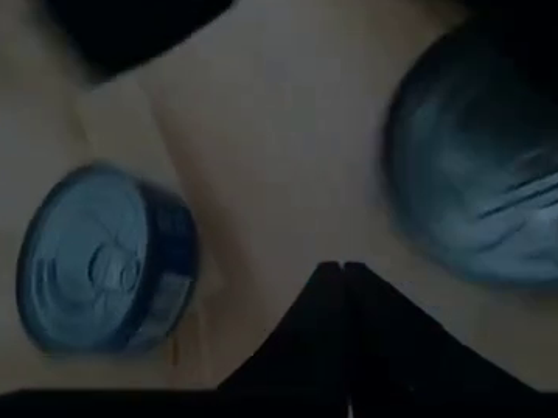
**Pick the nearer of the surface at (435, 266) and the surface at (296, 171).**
surface at (435, 266)

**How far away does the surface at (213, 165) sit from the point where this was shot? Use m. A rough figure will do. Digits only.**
0.24

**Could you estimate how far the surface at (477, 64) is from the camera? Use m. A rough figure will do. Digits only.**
0.14

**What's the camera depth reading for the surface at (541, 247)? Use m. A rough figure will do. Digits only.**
0.13

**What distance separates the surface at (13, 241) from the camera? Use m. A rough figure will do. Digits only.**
0.31

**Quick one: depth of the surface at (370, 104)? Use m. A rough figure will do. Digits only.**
0.20

